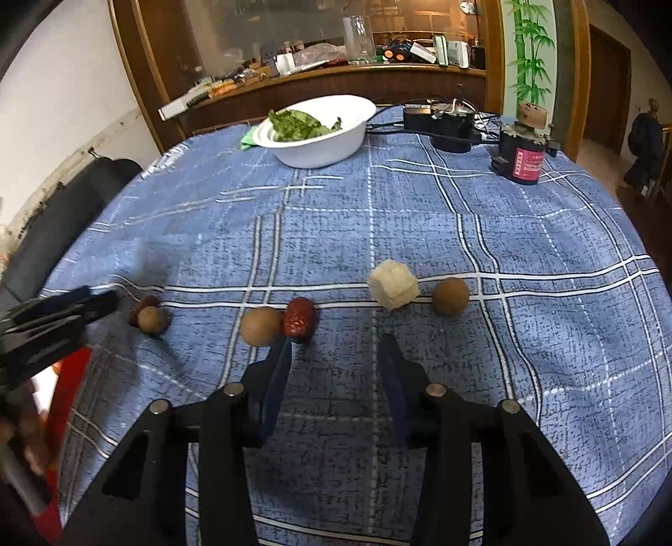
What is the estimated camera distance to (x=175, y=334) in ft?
0.51

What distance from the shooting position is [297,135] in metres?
0.27

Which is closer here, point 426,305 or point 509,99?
point 426,305

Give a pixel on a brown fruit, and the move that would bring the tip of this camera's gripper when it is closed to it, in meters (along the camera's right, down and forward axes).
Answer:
(261, 326), offset (-0.040, -0.010, 0.004)

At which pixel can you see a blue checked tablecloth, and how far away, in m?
[420,210], 0.188 m

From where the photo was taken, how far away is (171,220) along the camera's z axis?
0.27 metres

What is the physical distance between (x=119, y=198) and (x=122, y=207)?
7.3 cm

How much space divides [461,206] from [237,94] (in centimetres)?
75.3

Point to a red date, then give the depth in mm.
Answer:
(299, 322), 135 mm

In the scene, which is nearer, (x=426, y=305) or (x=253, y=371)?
(x=253, y=371)

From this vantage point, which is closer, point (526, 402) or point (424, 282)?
point (526, 402)

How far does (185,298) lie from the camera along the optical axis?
175 millimetres

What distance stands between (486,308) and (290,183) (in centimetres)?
21.8

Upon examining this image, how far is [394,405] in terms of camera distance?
2.94 inches

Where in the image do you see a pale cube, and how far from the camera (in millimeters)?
(393, 284), 132 millimeters

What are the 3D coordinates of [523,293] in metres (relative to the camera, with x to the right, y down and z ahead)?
(0.120, 0.010, 0.130)

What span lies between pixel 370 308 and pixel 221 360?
95 millimetres

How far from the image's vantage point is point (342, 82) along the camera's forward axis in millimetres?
499

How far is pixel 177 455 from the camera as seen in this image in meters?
0.05

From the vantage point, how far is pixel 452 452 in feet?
0.15

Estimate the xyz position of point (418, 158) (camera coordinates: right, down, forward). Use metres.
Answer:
(0.092, -0.127, 0.248)
